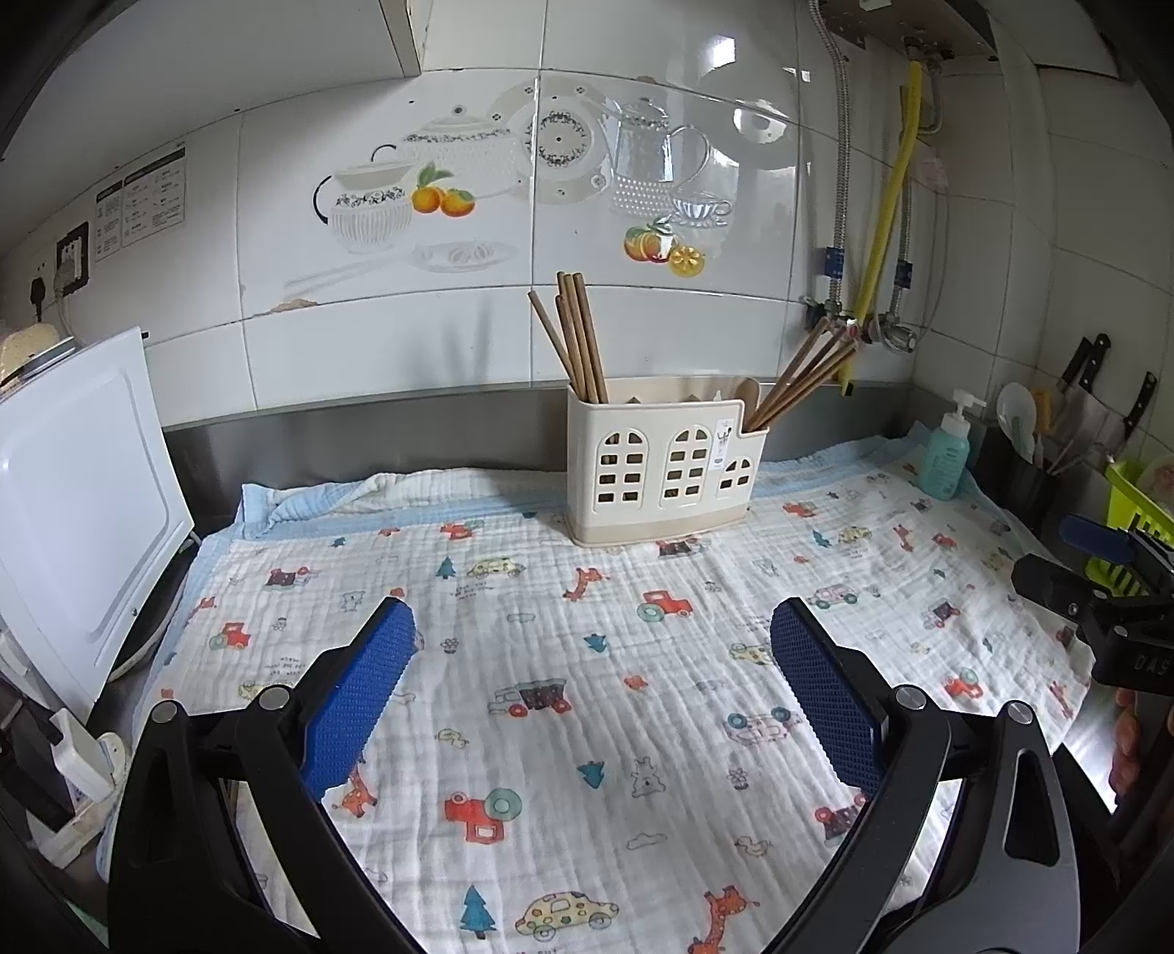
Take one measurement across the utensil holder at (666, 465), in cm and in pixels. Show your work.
Physical size ≈ 15.5 cm
Edges: (665, 377), (670, 537)
Size in pixels = √((670 − 665)² + (537 − 377)²) = 160 px
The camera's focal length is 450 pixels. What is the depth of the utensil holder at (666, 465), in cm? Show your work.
Depth = focal length × physical size ÷ size in pixels = 450 × 15.5 ÷ 160 = 43.6 cm
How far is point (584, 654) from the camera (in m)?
0.310
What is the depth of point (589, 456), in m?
0.380
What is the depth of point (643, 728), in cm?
25.6
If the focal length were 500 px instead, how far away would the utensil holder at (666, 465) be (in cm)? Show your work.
Depth = focal length × physical size ÷ size in pixels = 500 × 15.5 ÷ 160 = 48.4 cm
